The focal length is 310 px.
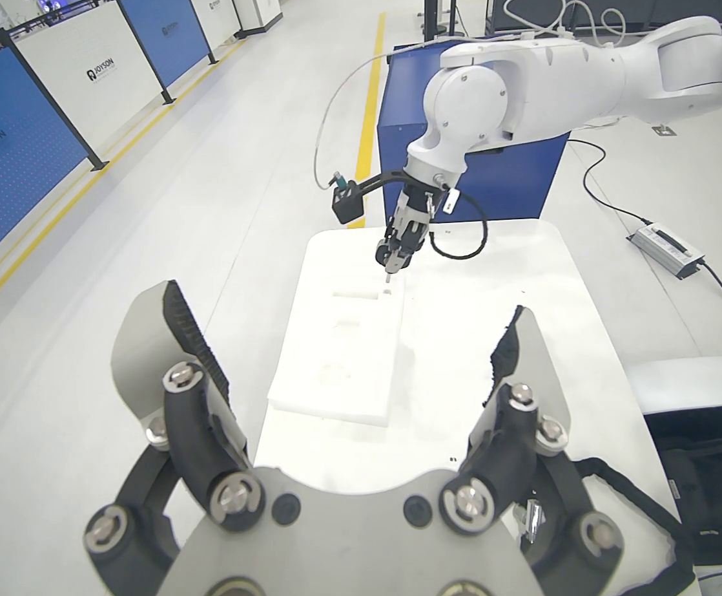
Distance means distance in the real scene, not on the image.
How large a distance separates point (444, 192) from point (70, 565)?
5.225 ft

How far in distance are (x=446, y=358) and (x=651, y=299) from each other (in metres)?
1.230

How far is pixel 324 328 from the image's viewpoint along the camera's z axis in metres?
0.586

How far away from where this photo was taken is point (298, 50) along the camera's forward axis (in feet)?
13.369

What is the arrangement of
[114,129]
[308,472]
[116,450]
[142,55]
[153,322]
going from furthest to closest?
[142,55]
[114,129]
[116,450]
[308,472]
[153,322]

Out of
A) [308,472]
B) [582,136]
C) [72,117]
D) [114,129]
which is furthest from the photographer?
[114,129]

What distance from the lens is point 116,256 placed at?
1.861 meters

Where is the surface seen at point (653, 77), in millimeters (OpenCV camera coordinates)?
(336, -252, 324)

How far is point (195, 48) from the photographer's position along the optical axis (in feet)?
12.946

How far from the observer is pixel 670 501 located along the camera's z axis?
38.0 centimetres

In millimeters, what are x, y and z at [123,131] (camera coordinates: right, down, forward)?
(-2667, -1864, 3229)

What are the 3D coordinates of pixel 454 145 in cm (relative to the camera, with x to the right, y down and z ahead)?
(10.9, -17.8, 35.4)

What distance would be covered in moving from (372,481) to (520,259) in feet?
1.729

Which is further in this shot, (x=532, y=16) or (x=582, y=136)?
(x=532, y=16)

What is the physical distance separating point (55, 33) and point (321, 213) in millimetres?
2925

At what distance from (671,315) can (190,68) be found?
216.73 inches

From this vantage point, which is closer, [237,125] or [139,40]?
[237,125]

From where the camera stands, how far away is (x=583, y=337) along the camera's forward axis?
0.542 m

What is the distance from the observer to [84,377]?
1351 mm

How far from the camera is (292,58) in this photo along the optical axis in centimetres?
386.9

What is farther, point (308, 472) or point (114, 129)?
point (114, 129)

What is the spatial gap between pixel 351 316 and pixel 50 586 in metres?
1.417

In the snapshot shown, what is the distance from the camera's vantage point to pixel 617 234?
145.4 centimetres
